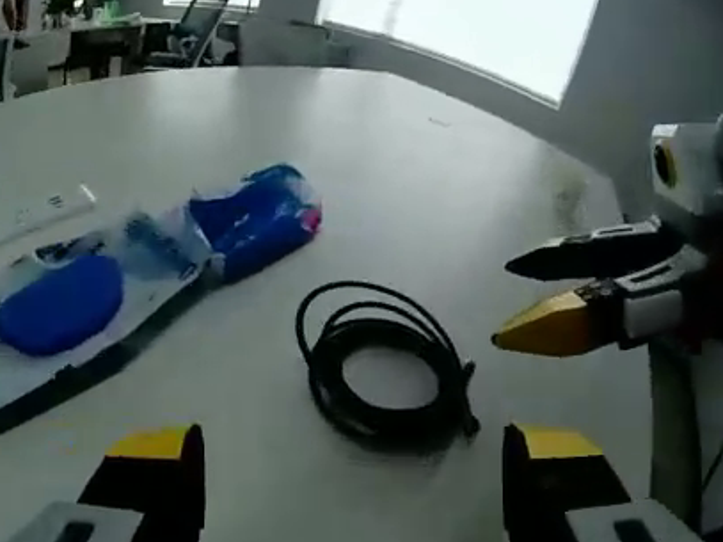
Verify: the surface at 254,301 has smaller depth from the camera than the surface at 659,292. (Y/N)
N

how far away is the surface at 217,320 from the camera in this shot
254 mm

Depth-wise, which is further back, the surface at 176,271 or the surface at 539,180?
the surface at 539,180

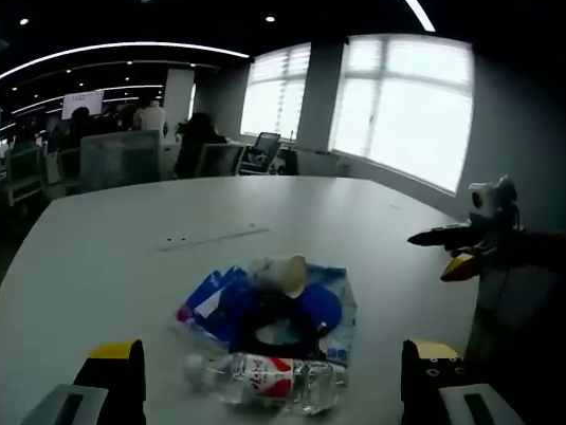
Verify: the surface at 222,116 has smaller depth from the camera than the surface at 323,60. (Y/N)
N

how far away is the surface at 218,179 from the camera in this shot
970 mm

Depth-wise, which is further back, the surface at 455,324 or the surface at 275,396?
the surface at 455,324

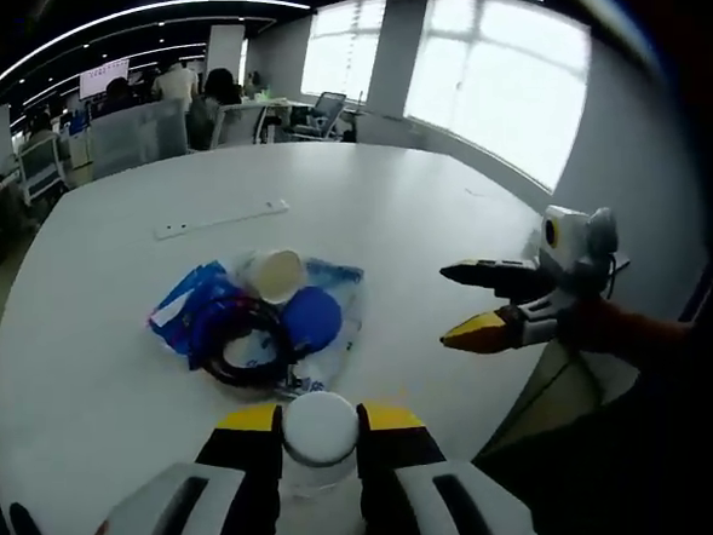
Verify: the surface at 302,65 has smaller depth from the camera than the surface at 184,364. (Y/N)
N

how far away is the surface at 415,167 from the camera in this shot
937 mm

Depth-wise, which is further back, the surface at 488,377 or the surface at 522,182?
the surface at 522,182

